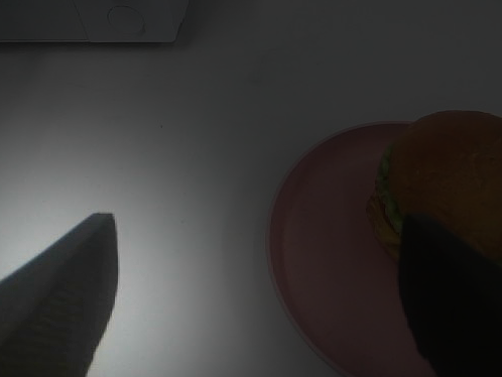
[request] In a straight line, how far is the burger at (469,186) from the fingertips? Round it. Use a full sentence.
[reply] Distance from the claw tips to the burger at (469,186) is estimated at 21 cm.
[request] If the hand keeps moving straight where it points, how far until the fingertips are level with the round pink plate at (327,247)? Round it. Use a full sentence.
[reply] Moving straight along its axis, the tool tip reaches the level of the round pink plate at (327,247) after 21 cm.
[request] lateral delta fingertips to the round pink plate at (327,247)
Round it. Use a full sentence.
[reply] The lateral shift required before the jaws line up with the round pink plate at (327,247) is 5 cm right.
